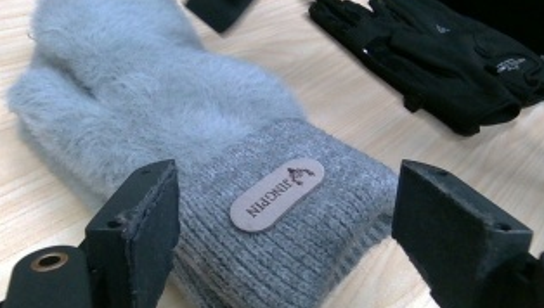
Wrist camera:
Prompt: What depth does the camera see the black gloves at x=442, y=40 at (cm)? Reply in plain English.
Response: The black gloves at x=442, y=40 sits 37.4 cm from the camera.

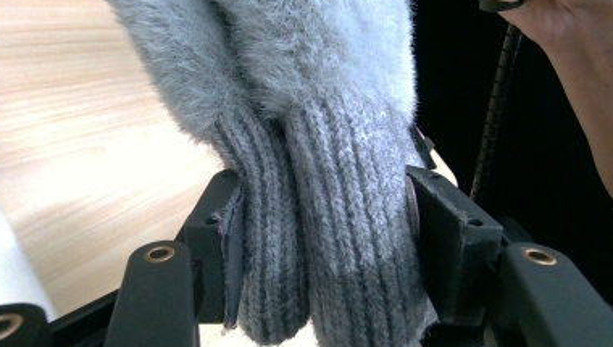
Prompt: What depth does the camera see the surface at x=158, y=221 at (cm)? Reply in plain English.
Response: The surface at x=158, y=221 sits 25.3 cm from the camera.

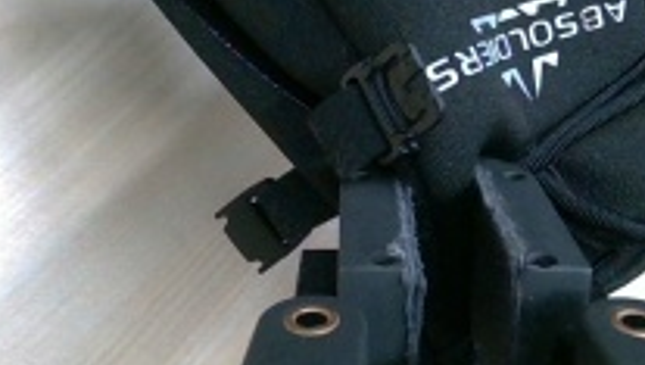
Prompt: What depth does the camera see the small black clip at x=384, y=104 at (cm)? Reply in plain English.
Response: The small black clip at x=384, y=104 sits 9.2 cm from the camera.

